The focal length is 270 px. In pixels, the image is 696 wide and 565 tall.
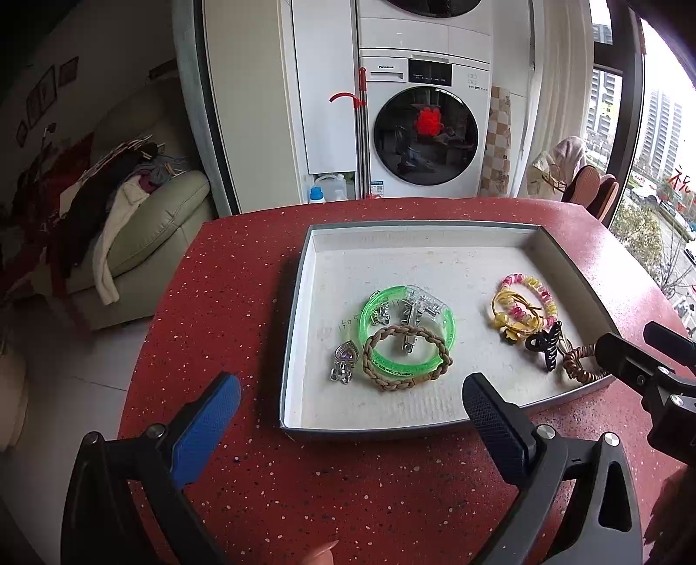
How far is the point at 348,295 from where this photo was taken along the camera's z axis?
249 mm

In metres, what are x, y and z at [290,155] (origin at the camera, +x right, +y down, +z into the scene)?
(-0.210, -0.494, 0.829)

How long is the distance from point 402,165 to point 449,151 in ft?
0.779

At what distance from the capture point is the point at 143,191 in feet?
2.262

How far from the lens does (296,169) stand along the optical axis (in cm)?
87.6

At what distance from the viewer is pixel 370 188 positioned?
121.3cm

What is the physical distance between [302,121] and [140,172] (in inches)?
28.47

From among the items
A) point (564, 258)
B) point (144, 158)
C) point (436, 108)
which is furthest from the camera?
point (436, 108)

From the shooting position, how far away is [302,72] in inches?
32.31

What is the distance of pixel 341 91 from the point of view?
898mm

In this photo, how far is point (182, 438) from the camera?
61 mm

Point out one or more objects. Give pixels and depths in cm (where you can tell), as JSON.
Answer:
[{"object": "brown coil hair tie", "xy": [580, 363]}, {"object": "pink-and-yellow beaded bracelet", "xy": [542, 293]}, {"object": "washing machine", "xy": [425, 138], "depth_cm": 102.1}, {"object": "green bangle", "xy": [450, 324]}, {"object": "braided brown bracelet", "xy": [406, 380]}, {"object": "grey tray", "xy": [301, 304], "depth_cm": 22.2}]

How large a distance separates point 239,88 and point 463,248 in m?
0.868

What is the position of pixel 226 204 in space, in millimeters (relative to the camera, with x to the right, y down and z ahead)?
(-499, -373, 952)

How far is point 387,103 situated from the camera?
0.911m

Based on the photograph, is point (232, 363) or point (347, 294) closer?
point (232, 363)

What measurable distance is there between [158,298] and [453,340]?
3.196ft

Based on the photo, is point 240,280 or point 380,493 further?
point 240,280
